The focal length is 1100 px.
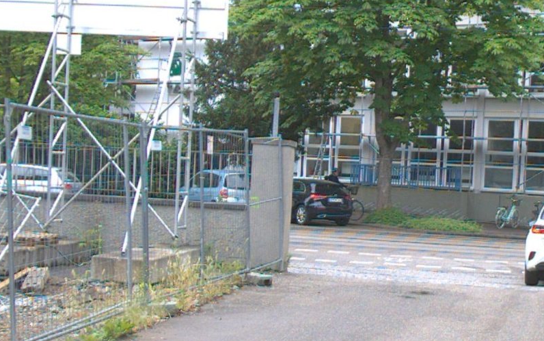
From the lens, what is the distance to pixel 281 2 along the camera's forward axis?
34509 millimetres

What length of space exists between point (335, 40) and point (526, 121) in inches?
508

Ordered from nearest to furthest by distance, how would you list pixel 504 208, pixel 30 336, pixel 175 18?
1. pixel 30 336
2. pixel 175 18
3. pixel 504 208

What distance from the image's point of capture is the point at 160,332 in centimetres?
1069

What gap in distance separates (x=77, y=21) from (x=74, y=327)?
8.15 metres

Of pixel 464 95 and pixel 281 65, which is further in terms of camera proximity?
pixel 464 95

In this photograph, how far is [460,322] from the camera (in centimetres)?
1194

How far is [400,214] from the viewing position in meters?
37.3

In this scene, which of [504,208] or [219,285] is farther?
[504,208]

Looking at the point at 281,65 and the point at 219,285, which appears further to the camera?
the point at 281,65

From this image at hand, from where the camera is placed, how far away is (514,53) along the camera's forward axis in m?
35.3

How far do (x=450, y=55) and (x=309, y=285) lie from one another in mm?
27341

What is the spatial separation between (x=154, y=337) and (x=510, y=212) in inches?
1312

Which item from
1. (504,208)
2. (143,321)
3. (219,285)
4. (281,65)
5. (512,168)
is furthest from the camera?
(512,168)

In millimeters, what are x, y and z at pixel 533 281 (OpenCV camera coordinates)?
(4398, 1785, 18281)

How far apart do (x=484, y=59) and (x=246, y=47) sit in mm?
9960

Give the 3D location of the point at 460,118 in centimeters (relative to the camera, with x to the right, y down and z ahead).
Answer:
(799, -213, 4644)

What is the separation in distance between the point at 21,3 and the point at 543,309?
9.43 metres

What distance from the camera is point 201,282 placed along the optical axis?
1308 centimetres

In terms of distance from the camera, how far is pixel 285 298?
13712 millimetres

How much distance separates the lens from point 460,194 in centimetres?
4443

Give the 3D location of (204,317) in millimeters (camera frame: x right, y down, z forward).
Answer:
(-711, 1493, 11927)

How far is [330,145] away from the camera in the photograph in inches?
1992
